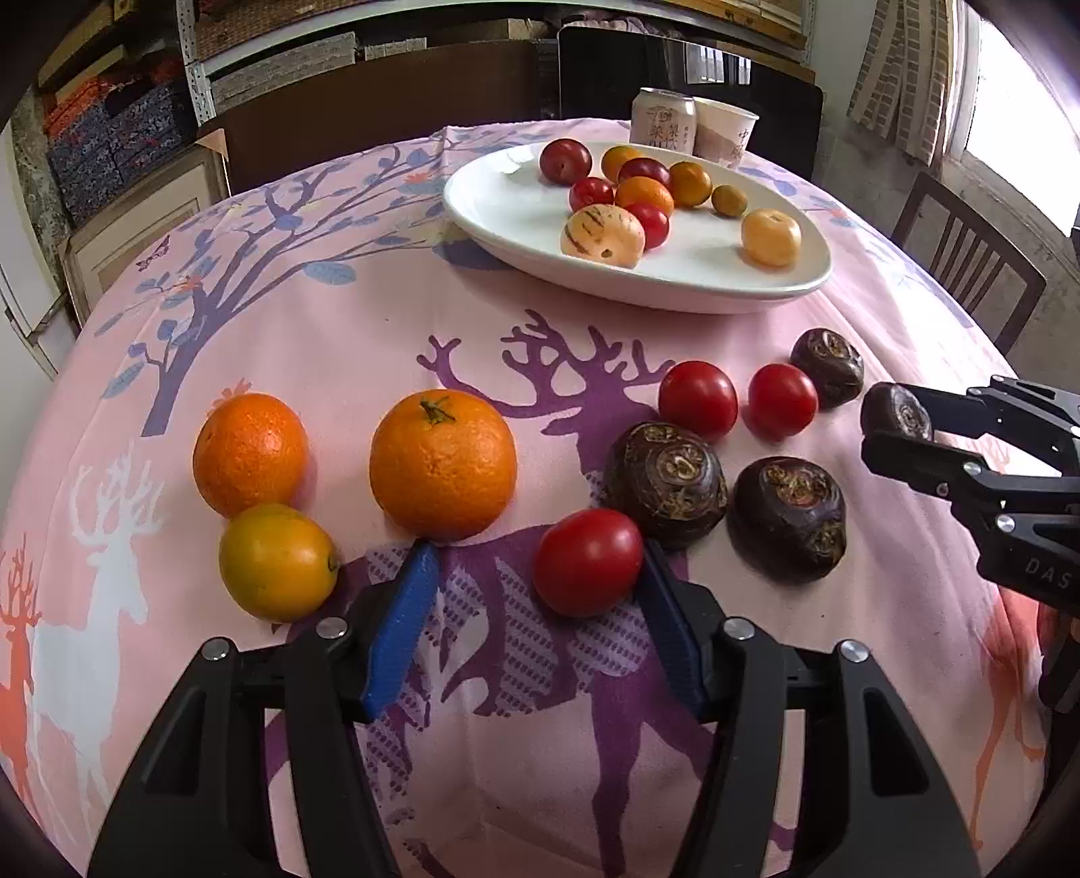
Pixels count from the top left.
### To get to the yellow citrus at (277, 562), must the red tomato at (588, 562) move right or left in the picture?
left

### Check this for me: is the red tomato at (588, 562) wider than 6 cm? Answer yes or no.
no

